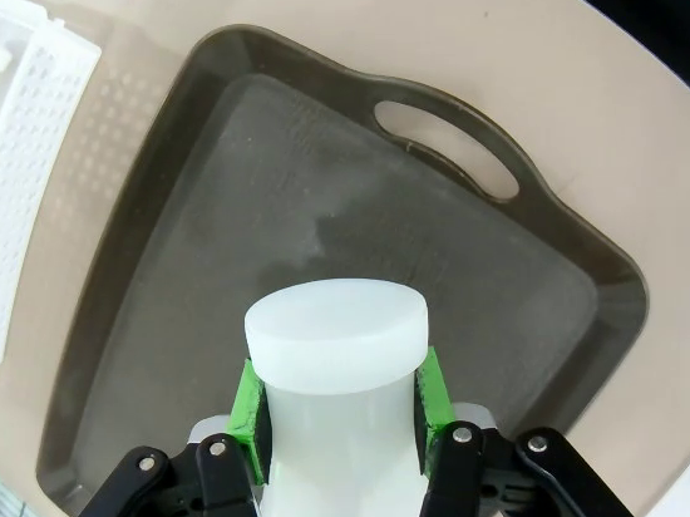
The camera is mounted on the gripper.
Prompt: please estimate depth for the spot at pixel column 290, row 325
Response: 0.124 m

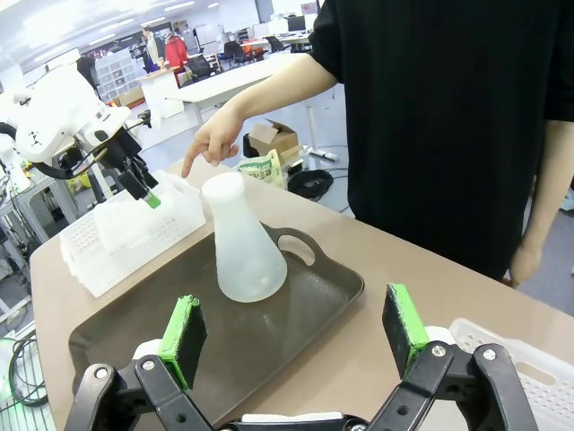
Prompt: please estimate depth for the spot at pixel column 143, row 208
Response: 0.627 m

